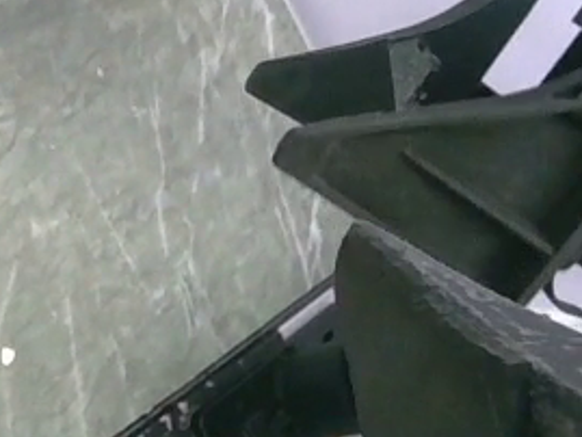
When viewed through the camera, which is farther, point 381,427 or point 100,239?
point 100,239

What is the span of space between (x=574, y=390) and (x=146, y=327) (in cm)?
53.1

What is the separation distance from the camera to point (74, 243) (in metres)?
0.576

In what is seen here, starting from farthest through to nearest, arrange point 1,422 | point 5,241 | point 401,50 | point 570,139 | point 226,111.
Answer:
point 226,111 → point 5,241 → point 1,422 → point 401,50 → point 570,139

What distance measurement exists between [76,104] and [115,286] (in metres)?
0.125

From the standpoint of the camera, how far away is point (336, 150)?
0.890 feet

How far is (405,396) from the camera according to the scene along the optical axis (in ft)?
0.408

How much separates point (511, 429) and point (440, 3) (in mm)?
777

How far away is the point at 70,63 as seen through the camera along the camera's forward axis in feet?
2.025

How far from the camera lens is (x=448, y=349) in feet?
0.359

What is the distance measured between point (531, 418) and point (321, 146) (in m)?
0.184

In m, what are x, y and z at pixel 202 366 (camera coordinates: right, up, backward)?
(-0.061, -0.097, -0.633)

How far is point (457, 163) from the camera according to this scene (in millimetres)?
276

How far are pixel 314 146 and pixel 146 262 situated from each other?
0.368 metres

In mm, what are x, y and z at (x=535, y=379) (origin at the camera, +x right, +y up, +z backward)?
(21, -14, -93)

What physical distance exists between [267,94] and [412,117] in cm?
10.2

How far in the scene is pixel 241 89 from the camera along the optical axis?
0.753 metres

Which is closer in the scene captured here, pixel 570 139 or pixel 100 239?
pixel 570 139

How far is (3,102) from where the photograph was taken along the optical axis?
0.563 meters

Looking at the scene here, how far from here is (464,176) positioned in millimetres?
278

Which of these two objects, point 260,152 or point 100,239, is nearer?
point 100,239

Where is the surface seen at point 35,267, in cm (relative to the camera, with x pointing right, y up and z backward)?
(-15.2, -3.0, -54.7)

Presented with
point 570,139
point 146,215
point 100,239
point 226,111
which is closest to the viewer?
point 570,139
